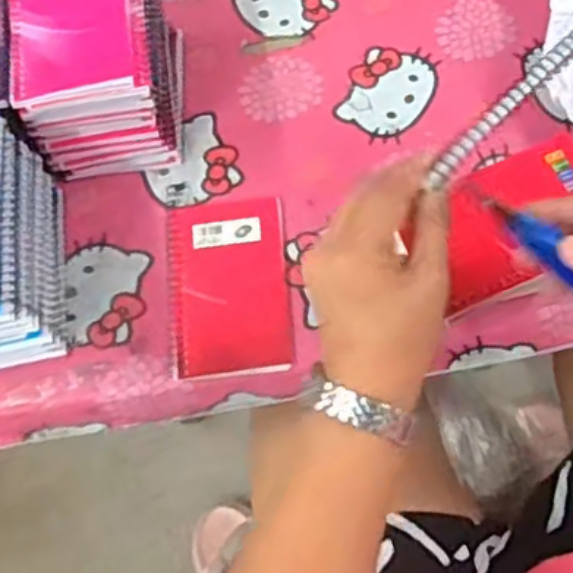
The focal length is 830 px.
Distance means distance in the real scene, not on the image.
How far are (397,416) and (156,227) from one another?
31.1cm

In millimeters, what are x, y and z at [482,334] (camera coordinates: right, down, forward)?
(142, 35, 596)

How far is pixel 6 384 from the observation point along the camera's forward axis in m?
0.631

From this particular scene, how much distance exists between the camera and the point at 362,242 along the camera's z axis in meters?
0.393

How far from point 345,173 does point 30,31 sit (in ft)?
0.814

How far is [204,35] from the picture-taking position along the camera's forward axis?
70.7cm

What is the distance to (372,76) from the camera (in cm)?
67.4

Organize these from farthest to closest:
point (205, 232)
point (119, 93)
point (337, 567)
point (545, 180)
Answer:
point (205, 232), point (119, 93), point (545, 180), point (337, 567)

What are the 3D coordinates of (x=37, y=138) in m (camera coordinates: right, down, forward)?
(-0.180, -0.110, 0.628)

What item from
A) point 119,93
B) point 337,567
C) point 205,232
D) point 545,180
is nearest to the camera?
point 337,567

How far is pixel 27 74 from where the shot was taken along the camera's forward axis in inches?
22.61

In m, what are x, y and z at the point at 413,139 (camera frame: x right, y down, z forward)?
(0.101, -0.117, 0.649)

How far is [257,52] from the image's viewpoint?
27.41 inches

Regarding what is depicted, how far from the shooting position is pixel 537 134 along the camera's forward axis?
2.087 feet

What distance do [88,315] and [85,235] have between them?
66mm

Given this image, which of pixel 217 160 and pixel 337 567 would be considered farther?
pixel 217 160

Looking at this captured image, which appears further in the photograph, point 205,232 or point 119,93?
point 205,232

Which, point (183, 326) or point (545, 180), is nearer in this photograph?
point (545, 180)

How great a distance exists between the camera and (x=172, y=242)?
2.137ft

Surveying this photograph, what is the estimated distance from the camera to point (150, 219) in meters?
0.662

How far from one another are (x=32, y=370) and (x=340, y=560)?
316 millimetres

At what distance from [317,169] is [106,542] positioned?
868mm

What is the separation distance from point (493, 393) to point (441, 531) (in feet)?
0.568
